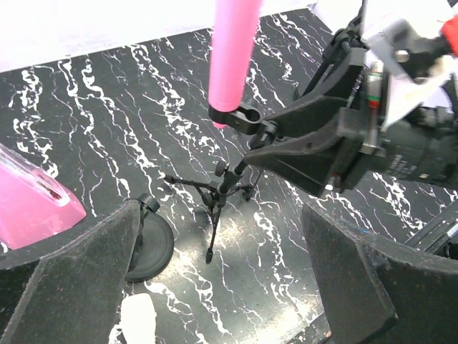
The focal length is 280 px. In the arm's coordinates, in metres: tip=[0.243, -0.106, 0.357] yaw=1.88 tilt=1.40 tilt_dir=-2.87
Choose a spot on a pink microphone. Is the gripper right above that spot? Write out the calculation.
Pink microphone: at (237, 16)
Going straight down, the gripper lands at: (177, 291)
Gap right in the image ~ 0.005 m
Gap up in the image ~ 0.123 m
Image right, in the arm's axes = (cos(yaw), sin(yaw)) = (cos(1.88), sin(1.88)) = (-0.304, 0.953)
Image up, in the arm's axes = (-sin(yaw), cos(yaw)) = (-0.953, -0.304)
Move = gap right * image right + gap up * image up = 0.005 * (-0.304, 0.953) + 0.123 * (-0.953, -0.304) = (-0.119, -0.033) m
Goal = tip + move = (0.243, -0.106) + (-0.119, -0.033) = (0.124, -0.139) m
Length of the move = sqrt((-0.119)**2 + (-0.033)**2) = 0.123 m
Lined up (within 0.02 m)? 0.123 >= 0.02, so no
